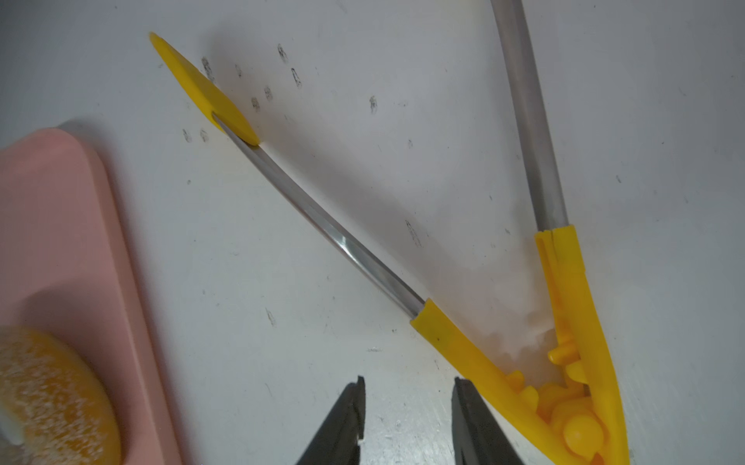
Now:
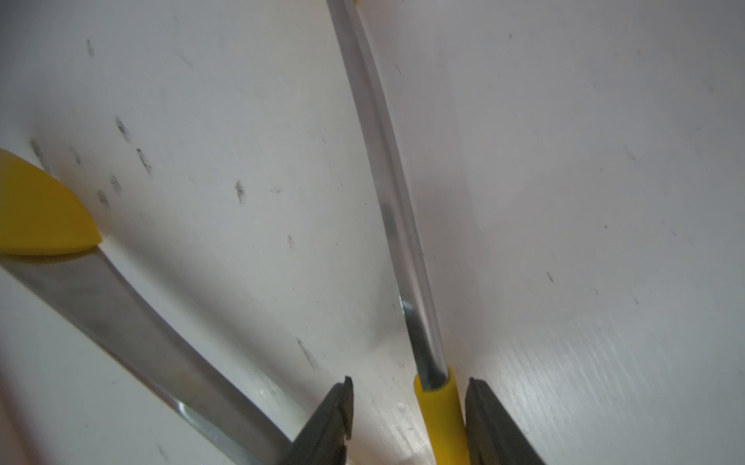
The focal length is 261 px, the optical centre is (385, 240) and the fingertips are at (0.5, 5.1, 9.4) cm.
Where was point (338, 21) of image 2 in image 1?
out of view
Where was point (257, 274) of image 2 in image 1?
[379, 168]
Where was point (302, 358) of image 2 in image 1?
[409, 239]
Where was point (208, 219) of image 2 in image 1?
[342, 124]
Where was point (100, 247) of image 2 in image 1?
[260, 146]
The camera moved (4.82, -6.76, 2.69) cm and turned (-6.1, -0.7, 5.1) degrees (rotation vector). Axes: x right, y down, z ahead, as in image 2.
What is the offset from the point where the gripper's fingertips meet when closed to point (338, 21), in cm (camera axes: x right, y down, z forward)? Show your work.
In image 1: out of view, so can't triangulate
Estimated depth: about 9.8 cm
Right of the camera: about -1.8 cm
Down from the camera: about -7.7 cm
From the fingertips = (right, down, depth) - fingertips = (-1.8, -7.7, 9.8) - (0.5, 5.1, 9.4) = (-2.3, -12.8, 0.4) cm
Between the fingers? no
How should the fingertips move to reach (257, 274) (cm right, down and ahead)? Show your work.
In image 1: (379, 168)
Lens distortion: small
Corrected for the turn = (379, 168) rotated by (6.1, 0.7, -5.1) degrees = (374, 138)
Shift in y = 138 - 274 = -136 px
Pixels from centre = 138 - 240 = -102 px
Depth = (focal length * move down - pixels from centre * move ahead) / shift = (261 * (-6.76) - (-102) * 2.69) / (-136) = (-1764.36 - (-274.38)) / (-136) = -1489.98 / (-136) = 11.0 cm
Right of the camera = (x - centre x) * depth / focal length = (257 - 385) * 11.0 / 261 = -5.4 cm
Down from the camera = (y - centre y) * depth / focal length = (274 - 240) * 11.0 / 261 = 1.4 cm
From the fingertips = (right, down, depth) - fingertips = (-5.4, 1.4, 11.0) - (0.5, 5.1, 9.4) = (-5.9, -3.7, 1.6) cm
Between the fingers? no
